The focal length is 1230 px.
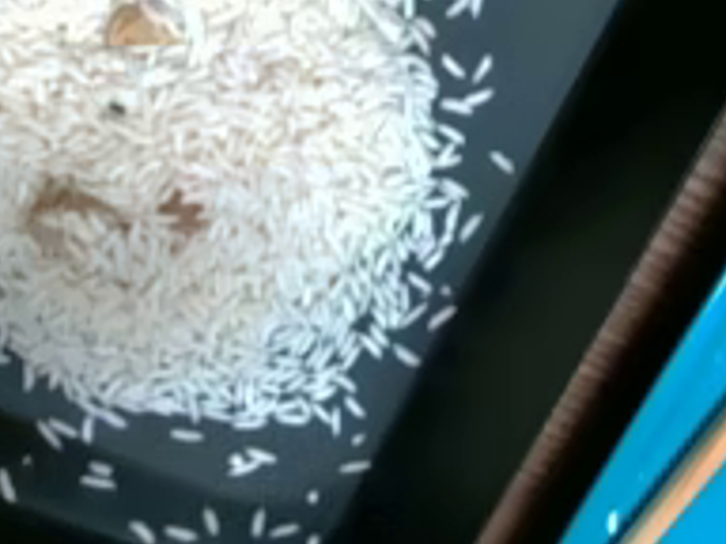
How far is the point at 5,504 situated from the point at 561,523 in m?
0.121

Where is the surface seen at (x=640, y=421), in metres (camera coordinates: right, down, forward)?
(0.058, 0.031, 0.258)

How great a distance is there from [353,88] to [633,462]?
102mm

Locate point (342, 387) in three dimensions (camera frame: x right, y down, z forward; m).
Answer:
(-0.005, 0.024, 0.257)

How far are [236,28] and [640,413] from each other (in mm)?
114

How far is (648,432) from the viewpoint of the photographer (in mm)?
264

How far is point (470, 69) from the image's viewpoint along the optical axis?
24.0 centimetres

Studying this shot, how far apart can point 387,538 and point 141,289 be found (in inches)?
2.91

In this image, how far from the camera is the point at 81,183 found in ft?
0.746

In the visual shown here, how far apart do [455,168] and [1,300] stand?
0.092 meters

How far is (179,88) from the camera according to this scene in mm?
225

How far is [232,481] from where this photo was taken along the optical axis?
0.260 metres

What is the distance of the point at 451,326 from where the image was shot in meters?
0.256

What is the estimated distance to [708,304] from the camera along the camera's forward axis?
0.250m

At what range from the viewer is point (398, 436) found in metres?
0.261

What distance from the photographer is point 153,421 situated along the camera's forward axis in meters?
0.252

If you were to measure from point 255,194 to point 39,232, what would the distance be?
0.041 m

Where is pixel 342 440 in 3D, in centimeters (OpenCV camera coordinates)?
(-0.5, 3.6, 26.2)
